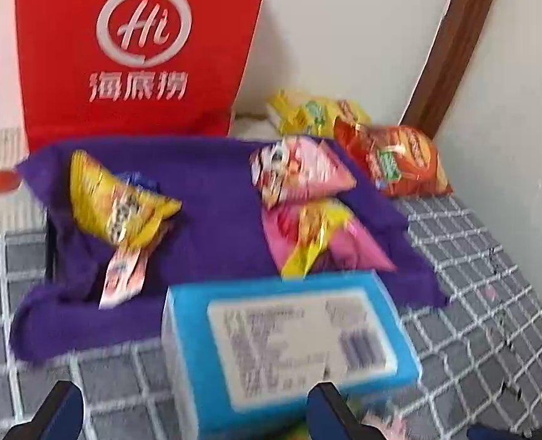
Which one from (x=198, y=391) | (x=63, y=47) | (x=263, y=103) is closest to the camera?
(x=198, y=391)

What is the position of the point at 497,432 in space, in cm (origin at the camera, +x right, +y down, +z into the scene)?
(17.0, 13.5, 20.6)

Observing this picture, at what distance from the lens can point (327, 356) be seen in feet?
0.69

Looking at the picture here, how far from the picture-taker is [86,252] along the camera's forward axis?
26.4 centimetres

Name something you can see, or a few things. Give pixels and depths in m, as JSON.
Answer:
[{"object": "pink panda-print packet", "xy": [295, 174], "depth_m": 0.342}, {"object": "purple cloth", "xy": [202, 230], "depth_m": 0.335}, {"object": "yellow crinkly snack bag", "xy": [121, 205], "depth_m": 0.255}, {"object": "red paper shopping bag", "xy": [140, 37], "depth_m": 0.304}]

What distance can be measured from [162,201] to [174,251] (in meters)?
0.04

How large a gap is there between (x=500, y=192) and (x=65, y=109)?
70.5 centimetres

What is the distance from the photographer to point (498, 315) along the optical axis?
0.39 m

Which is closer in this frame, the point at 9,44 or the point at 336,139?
the point at 9,44

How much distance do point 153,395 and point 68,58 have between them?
0.29 metres

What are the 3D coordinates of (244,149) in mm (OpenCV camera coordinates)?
(-27, -77, 414)

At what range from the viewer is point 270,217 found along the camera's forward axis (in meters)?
0.35

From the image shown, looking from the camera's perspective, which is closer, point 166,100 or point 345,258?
point 345,258

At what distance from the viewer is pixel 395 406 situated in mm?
262

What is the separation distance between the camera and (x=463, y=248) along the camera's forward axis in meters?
0.47

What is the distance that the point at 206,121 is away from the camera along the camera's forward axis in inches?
15.99

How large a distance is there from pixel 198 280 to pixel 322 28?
0.44m

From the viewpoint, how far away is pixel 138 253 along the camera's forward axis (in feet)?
0.81
